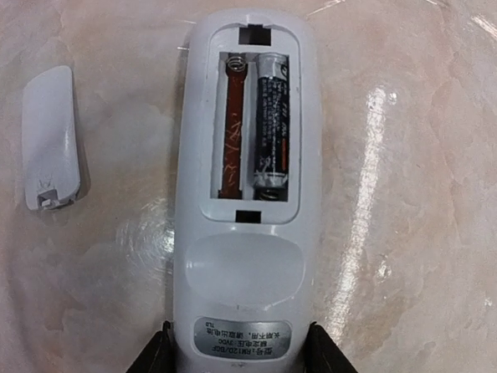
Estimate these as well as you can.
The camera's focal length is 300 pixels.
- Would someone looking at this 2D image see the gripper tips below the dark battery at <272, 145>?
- Yes.
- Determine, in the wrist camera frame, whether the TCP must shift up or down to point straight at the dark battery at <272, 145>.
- Up.
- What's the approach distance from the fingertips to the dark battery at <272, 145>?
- 0.017 metres.
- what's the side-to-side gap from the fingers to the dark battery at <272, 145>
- Right 0.010 metres.
